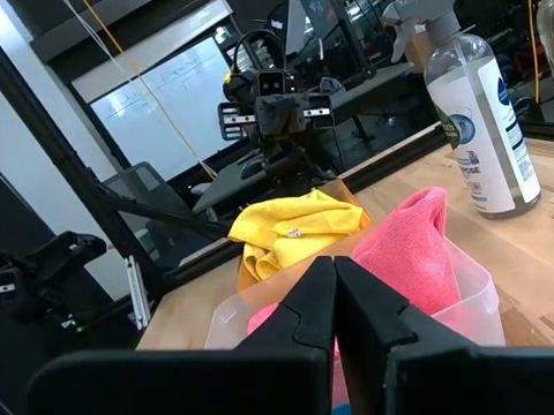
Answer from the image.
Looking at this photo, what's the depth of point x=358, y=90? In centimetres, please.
114.4 cm
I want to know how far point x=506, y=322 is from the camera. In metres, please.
0.296 m
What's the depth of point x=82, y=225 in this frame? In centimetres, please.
306.6 cm
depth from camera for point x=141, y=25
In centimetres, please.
359.6 cm
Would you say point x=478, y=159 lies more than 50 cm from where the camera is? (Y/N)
N
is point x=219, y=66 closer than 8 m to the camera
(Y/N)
Y
